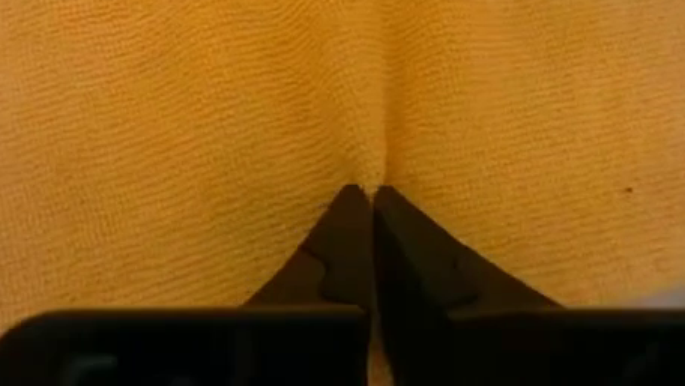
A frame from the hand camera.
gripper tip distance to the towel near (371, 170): 0.3 in
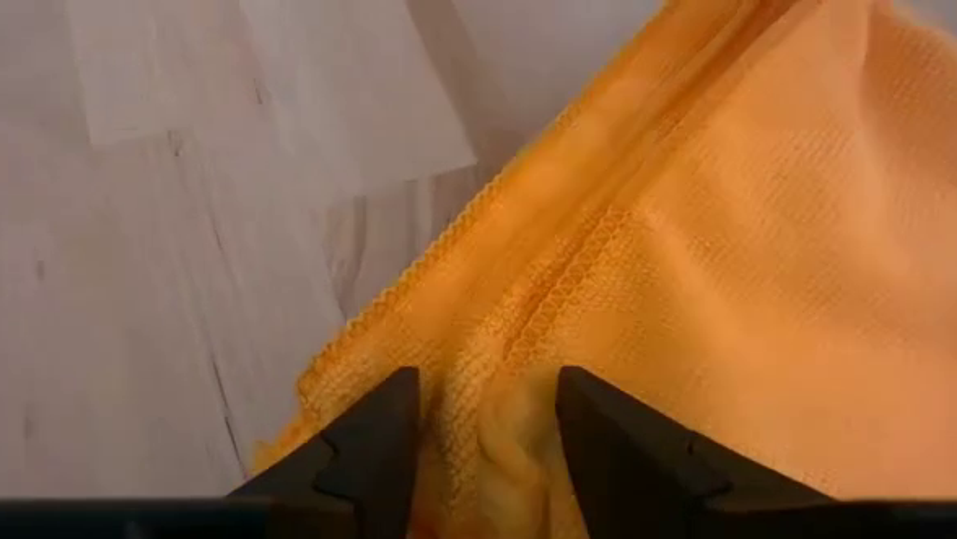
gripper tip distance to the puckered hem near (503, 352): 0.3 in
